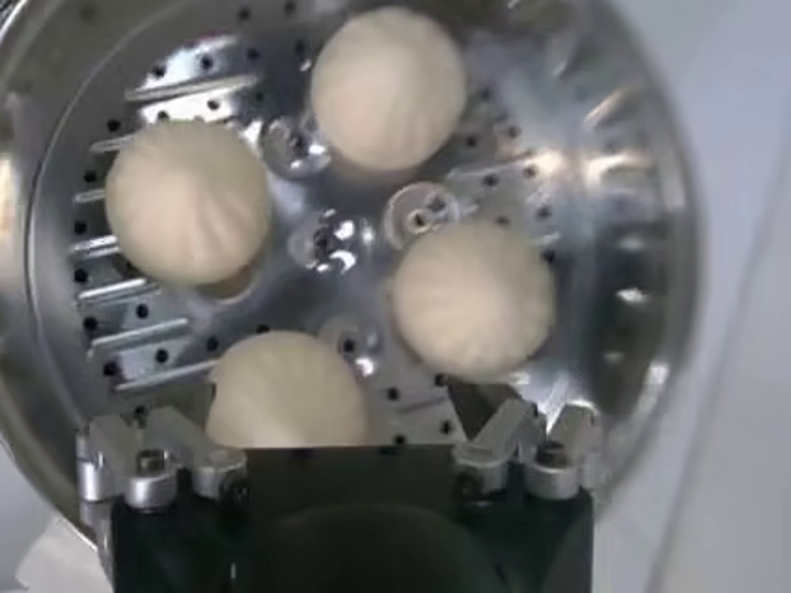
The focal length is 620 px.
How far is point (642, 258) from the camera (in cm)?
27.2
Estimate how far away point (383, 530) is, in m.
0.129
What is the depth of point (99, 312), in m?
0.291
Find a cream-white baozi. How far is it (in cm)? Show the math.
Position in the image: (390, 77)
Edges: (388, 8), (388, 172)
Apparent span = 172 - 8 = 164 px
Physical span ~ 7.5 cm
Distance from the camera = focal length * physical span / apparent span = 620 * 7.5 / 164 = 28.4 cm
